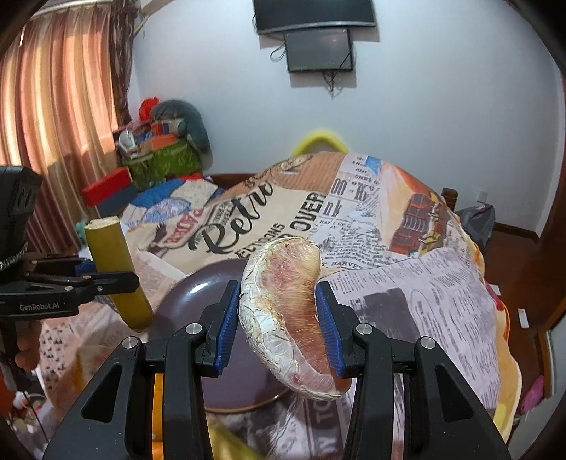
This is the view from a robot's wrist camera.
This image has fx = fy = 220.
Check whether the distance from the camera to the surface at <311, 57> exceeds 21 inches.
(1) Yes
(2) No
1
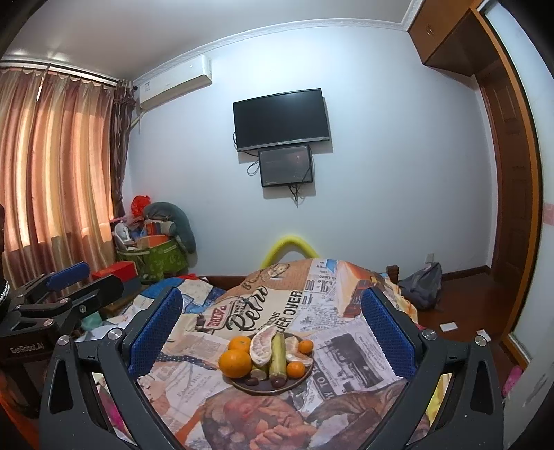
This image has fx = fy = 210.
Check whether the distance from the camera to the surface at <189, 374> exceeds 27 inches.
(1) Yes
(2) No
2
